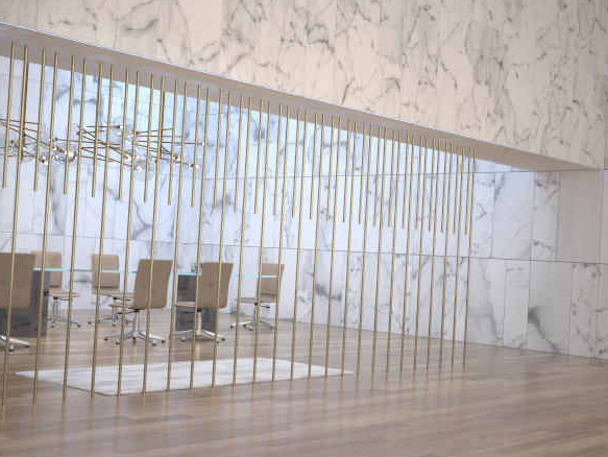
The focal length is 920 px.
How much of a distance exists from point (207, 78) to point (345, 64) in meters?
1.53

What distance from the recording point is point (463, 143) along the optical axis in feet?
34.5

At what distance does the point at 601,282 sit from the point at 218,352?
17.5 ft

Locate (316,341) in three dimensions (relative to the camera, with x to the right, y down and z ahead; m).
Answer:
(0.16, 1.51, 12.34)

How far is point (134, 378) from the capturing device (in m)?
7.72

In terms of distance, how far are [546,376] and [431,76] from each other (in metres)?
3.40

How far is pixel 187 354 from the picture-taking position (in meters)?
9.95

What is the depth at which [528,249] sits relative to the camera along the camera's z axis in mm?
13092

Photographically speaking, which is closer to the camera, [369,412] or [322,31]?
[369,412]

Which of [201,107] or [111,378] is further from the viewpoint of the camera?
[201,107]

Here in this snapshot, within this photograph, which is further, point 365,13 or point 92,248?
point 92,248

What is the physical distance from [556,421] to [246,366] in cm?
315

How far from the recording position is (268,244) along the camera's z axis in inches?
648

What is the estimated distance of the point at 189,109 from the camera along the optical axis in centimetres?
1749

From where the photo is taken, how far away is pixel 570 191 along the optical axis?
12.7 meters

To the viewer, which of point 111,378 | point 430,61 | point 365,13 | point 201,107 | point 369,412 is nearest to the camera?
point 369,412

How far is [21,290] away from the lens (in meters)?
9.48

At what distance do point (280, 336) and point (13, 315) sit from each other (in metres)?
3.75

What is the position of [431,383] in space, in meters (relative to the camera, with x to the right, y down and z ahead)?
(1.19, 1.45, 8.71)

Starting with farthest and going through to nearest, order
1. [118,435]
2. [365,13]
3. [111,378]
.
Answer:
1. [365,13]
2. [111,378]
3. [118,435]

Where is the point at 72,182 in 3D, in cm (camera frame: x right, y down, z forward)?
(-393, -79, 1559)

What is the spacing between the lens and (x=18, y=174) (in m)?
6.23

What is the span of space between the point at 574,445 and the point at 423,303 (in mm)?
8162
